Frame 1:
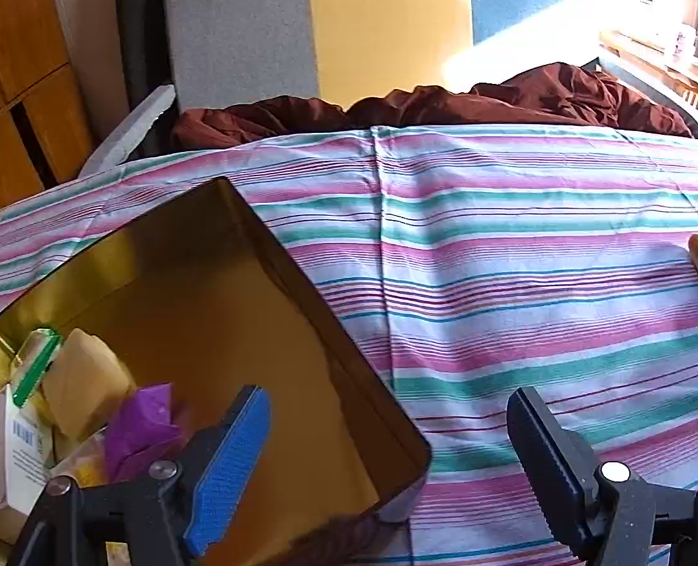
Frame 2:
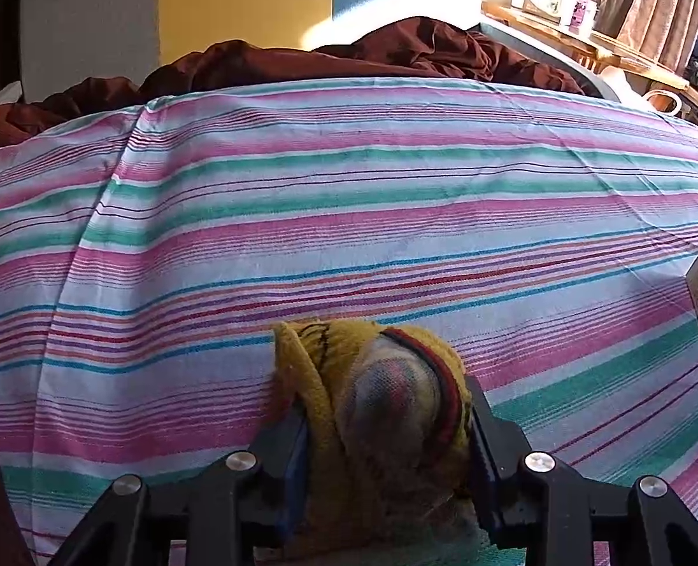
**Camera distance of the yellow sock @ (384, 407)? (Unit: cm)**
About 8.2 centimetres.

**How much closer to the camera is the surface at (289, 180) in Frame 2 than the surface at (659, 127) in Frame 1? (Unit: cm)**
30.2 centimetres.

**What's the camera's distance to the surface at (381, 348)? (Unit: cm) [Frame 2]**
About 9.4 centimetres.

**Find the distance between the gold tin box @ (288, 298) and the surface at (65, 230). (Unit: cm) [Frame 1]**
About 36.2 centimetres.

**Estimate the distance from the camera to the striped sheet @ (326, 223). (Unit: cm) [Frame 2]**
About 19.5 centimetres.

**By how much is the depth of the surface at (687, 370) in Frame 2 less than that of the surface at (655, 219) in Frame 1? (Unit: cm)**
15.7 centimetres.

